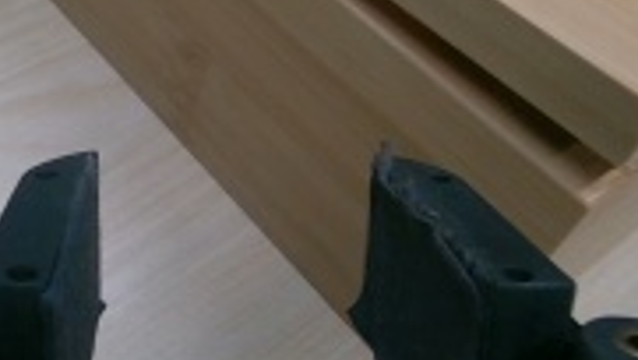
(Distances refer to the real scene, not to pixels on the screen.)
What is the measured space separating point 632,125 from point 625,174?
1.6cm

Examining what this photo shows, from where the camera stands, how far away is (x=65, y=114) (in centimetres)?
20.0

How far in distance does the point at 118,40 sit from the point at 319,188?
78 millimetres

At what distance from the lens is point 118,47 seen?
20.5 cm

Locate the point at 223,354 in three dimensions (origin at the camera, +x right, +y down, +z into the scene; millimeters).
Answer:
(-22, 39, 169)

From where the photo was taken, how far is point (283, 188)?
0.572 ft

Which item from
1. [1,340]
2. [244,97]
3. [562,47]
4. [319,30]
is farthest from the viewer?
[244,97]

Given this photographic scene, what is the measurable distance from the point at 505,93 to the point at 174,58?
8.8cm

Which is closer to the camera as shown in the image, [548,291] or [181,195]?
[548,291]

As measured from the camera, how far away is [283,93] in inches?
6.22

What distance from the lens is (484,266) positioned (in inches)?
3.05

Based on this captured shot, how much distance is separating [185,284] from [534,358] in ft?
0.368

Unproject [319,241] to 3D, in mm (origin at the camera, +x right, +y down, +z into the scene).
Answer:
(-1, 14, 173)

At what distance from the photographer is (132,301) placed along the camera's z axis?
0.171 meters

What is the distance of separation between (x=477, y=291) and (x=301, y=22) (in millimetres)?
81

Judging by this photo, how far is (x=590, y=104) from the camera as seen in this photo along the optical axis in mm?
111

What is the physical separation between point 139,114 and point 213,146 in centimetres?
2.9

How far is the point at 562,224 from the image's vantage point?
0.122m

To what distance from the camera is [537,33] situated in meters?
0.111

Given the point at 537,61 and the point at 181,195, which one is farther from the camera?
the point at 181,195

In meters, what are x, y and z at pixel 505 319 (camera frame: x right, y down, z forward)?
(0.017, 0.013, 0.076)

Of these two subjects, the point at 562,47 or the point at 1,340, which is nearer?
the point at 1,340

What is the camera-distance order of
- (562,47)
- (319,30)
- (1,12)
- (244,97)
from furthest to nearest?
1. (1,12)
2. (244,97)
3. (319,30)
4. (562,47)
